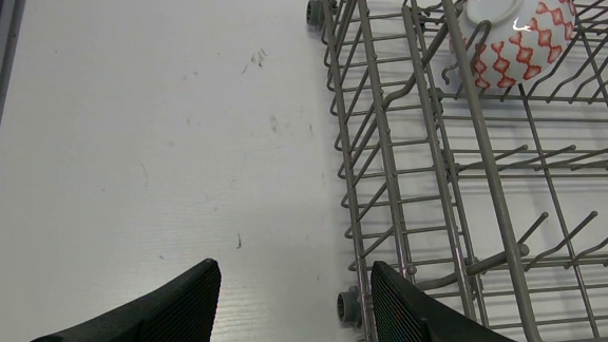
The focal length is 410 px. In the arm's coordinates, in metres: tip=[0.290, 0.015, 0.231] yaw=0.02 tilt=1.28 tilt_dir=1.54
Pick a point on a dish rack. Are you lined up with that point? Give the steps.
Dish rack: at (502, 198)
Spot straight below the gripper: (262, 340)
Error right in the picture ≈ 0.082 m
Error up in the picture ≈ 0.030 m
Picture right, in the arm's axes = (cos(yaw), sin(yaw)) = (cos(0.02), sin(0.02)) = (1.000, 0.020)
Picture up, in the arm's axes = (-sin(yaw), cos(yaw)) = (-0.020, 1.000)
Move = error right × picture right + error up × picture up = 0.082 × (1.000, 0.020) + 0.030 × (-0.020, 1.000) = (0.081, 0.032) m
Goal = tip + move = (0.290, 0.015) + (0.081, 0.032) = (0.371, 0.047) m
Length of the move = √(0.081² + 0.032²) = 0.087 m
Lined up (within 0.02 m)? 0.087 ≥ 0.02, so no
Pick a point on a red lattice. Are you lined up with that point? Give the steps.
Red lattice: at (526, 53)
Spot straight below the gripper: (262, 340)
Error right in the picture ≈ 0.221 m
Error up in the picture ≈ 0.248 m
Picture right, in the arm's axes = (cos(yaw), sin(yaw)) = (cos(0.02), sin(0.02)) = (1.000, 0.020)
Picture up, in the arm's axes = (-sin(yaw), cos(yaw)) = (-0.020, 1.000)
Move = error right × picture right + error up × picture up = 0.221 × (1.000, 0.020) + 0.248 × (-0.020, 1.000) = (0.216, 0.252) m
Goal = tip + move = (0.290, 0.015) + (0.216, 0.252) = (0.506, 0.267) m
Length of the move = √(0.216² + 0.252²) = 0.332 m
Lined up (within 0.02 m)? 0.332 ≥ 0.02, so no
